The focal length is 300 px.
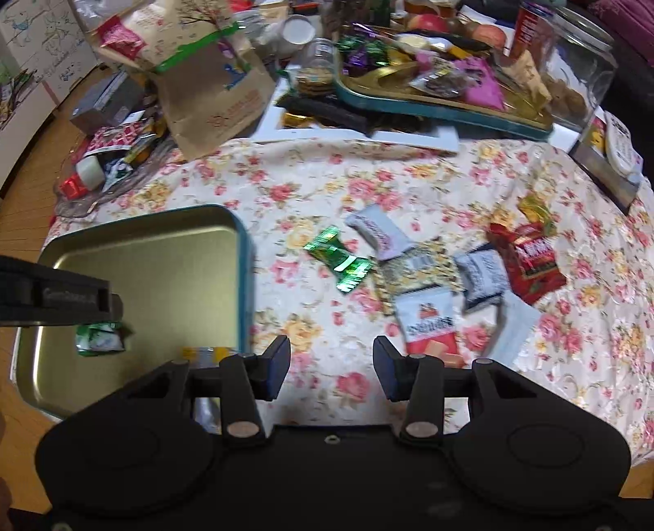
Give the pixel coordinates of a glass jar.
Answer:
[581,78]

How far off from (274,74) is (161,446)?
1.460 ft

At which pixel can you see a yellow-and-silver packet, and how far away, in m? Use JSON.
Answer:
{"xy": [204, 353], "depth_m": 0.223}

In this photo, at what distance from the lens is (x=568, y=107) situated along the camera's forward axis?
316 mm

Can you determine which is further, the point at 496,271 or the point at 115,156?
the point at 115,156

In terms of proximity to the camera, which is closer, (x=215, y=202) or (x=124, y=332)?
(x=124, y=332)

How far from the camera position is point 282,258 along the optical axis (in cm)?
26.5

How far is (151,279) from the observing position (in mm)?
259

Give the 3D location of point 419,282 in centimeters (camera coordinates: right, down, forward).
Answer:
(6.5, 1.1, 22.9)

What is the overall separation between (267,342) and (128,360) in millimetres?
139

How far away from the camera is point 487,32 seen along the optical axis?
35.7 centimetres

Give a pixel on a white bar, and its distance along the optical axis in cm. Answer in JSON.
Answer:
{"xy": [378, 235], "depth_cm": 24.7}

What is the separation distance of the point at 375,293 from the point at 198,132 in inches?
10.38

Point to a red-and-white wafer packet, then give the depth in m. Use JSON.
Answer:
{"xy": [429, 327], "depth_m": 0.217}

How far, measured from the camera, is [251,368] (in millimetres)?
93

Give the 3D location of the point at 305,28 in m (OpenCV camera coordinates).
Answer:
(-0.041, -0.346, 0.337)

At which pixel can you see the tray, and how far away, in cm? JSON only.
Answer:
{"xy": [164, 253], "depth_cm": 27.0}

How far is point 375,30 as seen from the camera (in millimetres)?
319

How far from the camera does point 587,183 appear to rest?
0.285 m

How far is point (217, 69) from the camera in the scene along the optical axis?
27.4 cm

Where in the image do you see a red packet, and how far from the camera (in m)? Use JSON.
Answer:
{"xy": [531, 259], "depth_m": 0.220}

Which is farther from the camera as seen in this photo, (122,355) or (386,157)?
(386,157)

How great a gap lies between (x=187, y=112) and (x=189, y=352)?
25.7 cm
